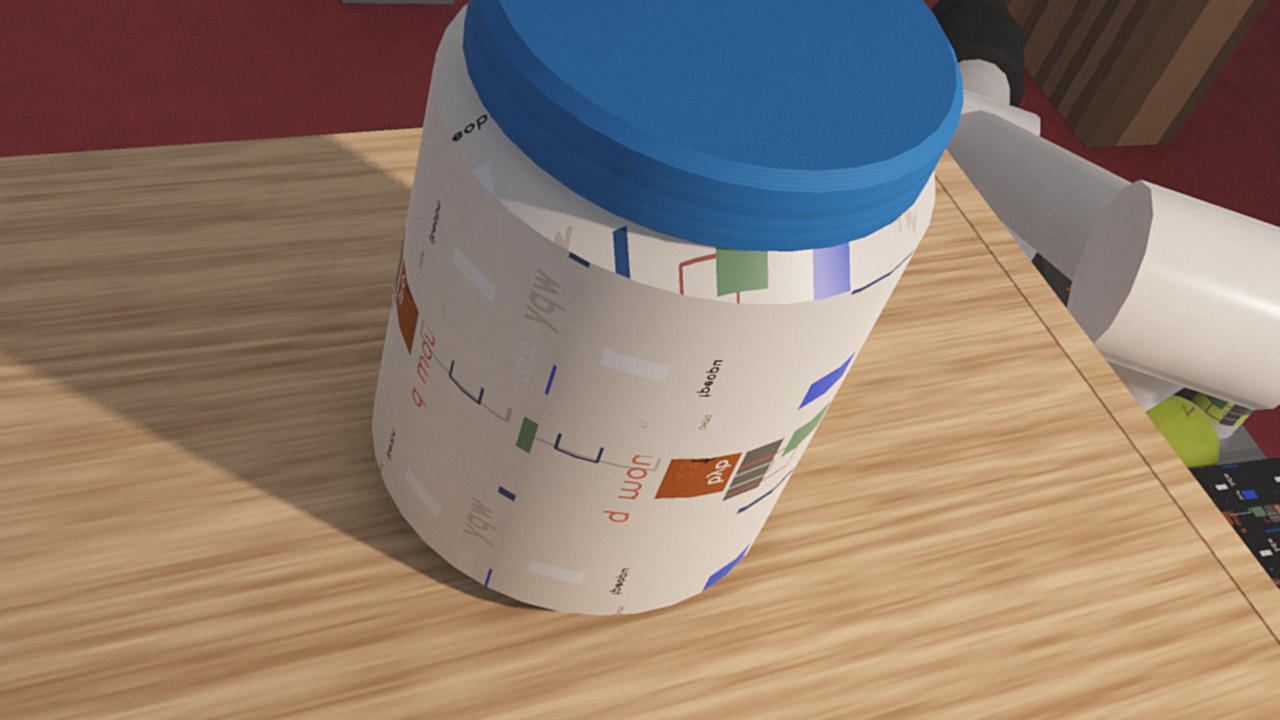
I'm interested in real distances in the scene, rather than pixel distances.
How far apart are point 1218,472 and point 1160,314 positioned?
0.478m

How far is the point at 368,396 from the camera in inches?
10.90

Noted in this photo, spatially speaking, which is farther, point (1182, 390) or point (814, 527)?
point (1182, 390)

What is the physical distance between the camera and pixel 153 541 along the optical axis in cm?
24.4

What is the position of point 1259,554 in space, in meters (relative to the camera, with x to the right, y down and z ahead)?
(0.390, 0.122, 0.876)

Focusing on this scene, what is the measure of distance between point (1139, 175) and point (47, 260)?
2374 millimetres

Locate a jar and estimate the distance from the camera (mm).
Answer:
[645,276], 188 mm

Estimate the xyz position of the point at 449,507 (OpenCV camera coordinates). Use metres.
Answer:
(-0.033, 0.025, 0.239)

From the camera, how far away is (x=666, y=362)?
199 mm

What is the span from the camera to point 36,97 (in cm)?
186.5

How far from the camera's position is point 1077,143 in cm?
243.5

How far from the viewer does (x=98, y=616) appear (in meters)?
0.232

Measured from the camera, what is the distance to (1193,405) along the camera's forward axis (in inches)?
37.41

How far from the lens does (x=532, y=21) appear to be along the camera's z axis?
18.7cm

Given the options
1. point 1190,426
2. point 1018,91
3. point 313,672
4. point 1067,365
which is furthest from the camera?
point 1018,91

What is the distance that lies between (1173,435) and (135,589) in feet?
2.689

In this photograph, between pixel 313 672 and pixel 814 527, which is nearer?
pixel 313 672

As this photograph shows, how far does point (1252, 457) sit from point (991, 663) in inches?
33.46
